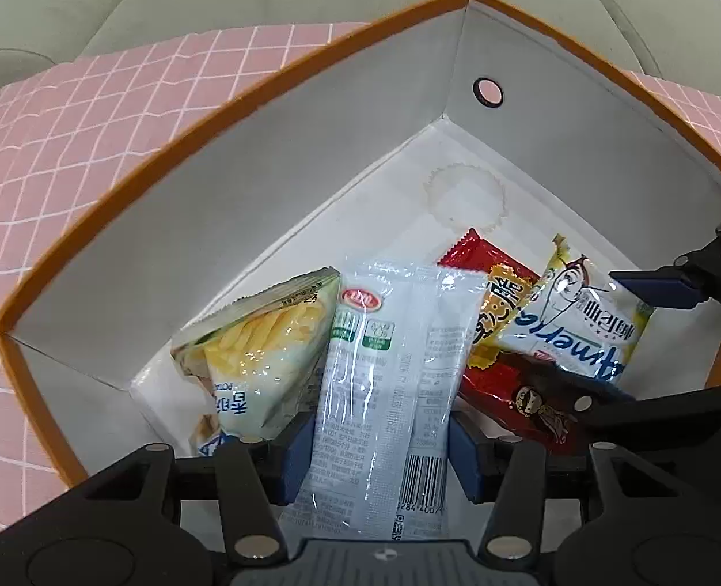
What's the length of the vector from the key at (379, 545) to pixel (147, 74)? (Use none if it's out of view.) none
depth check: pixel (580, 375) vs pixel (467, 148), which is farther pixel (467, 148)
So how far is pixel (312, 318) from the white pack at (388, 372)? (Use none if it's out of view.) 38 millimetres
